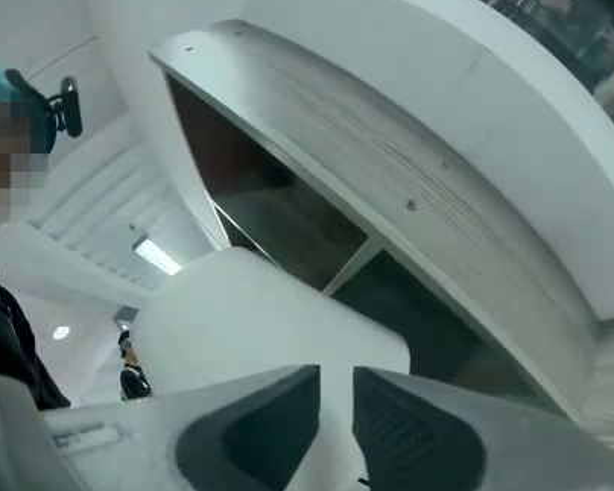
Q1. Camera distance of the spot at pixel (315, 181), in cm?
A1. about 14.3 centimeters

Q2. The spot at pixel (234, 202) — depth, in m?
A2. about 0.405 meters

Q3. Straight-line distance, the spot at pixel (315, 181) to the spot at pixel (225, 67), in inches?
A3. about 5.8 inches

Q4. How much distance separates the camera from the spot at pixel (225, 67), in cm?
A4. about 17.5 centimeters

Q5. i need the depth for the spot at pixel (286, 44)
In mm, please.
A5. about 203 millimeters

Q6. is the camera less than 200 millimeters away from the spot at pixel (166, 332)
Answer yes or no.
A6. yes

